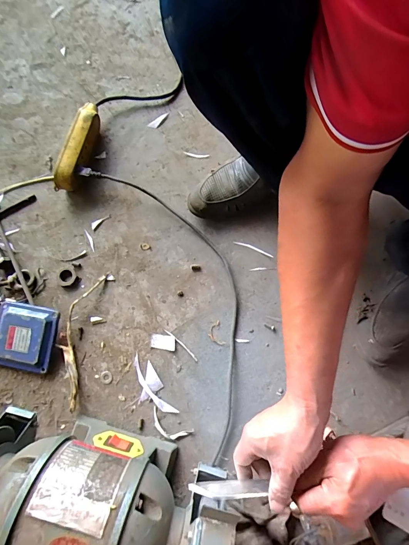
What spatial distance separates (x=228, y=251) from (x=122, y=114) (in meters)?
0.427

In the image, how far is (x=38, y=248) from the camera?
62.4 centimetres

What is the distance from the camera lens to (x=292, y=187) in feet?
1.040

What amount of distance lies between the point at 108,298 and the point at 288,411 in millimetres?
383

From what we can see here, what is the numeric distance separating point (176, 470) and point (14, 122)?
2.719 ft

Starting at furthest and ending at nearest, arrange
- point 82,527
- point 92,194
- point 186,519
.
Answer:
1. point 92,194
2. point 186,519
3. point 82,527

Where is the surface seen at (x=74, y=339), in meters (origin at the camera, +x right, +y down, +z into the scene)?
(-0.238, 0.122, 0.566)

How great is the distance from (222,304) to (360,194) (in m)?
0.326

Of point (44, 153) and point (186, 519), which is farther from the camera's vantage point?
point (44, 153)

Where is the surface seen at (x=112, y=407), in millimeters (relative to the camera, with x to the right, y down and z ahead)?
(-158, 232, 531)

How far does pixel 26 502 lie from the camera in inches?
12.51

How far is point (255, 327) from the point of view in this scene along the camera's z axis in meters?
0.562

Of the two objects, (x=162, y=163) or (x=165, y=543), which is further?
(x=162, y=163)

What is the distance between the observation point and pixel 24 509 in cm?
31.4

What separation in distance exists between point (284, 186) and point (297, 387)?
217 millimetres

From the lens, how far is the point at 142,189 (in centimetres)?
64.4

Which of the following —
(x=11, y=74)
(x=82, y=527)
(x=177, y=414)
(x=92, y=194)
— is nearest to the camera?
(x=82, y=527)

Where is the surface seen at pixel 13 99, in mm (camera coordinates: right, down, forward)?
(-476, -432, 770)

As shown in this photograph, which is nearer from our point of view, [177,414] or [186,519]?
[186,519]

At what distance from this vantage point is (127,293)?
0.589 meters

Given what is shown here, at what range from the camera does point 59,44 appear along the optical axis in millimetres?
864

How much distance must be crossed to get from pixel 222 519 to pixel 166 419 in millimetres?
235

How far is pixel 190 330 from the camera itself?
56.4cm
